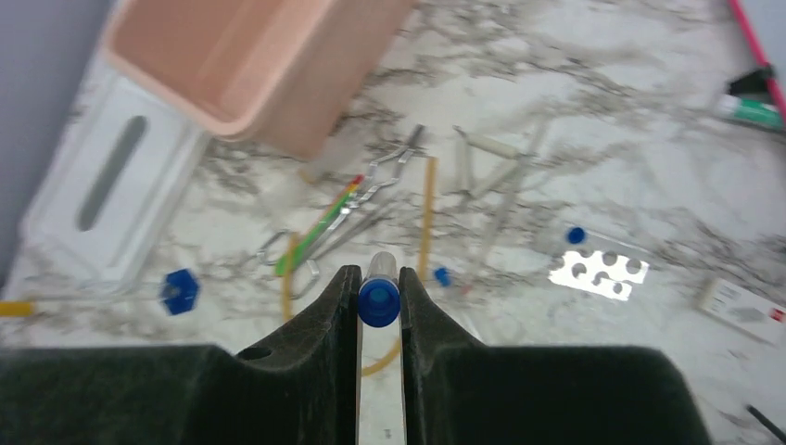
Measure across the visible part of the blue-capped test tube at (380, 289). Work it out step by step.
Actual size ≈ 1.1 cm
Endpoints: (360, 289), (398, 289)
Apparent size = 398 - 360 = 38 px
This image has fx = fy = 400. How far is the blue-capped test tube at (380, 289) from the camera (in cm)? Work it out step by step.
Depth = focal length · actual size / apparent size = 400 · 1.1 / 38 = 11.6 cm
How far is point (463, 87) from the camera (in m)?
0.44
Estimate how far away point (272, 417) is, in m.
0.05
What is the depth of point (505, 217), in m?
0.40
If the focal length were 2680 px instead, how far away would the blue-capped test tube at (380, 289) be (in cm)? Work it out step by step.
Depth = focal length · actual size / apparent size = 2680 · 1.1 / 38 = 77.6 cm
